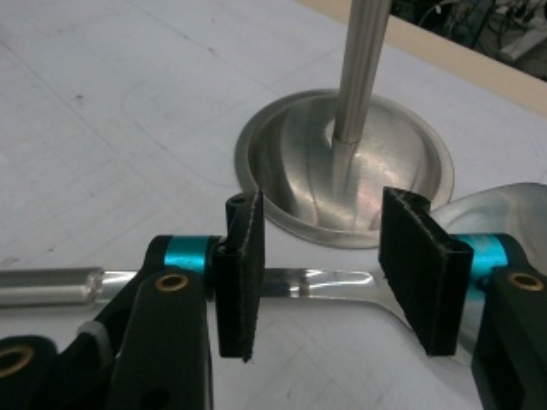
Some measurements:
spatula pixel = (x=325, y=284)
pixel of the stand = (x=342, y=163)
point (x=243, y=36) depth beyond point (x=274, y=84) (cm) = 4.7
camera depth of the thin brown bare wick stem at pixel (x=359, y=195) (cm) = Not in this picture.
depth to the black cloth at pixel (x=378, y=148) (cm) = No black cloth visible.
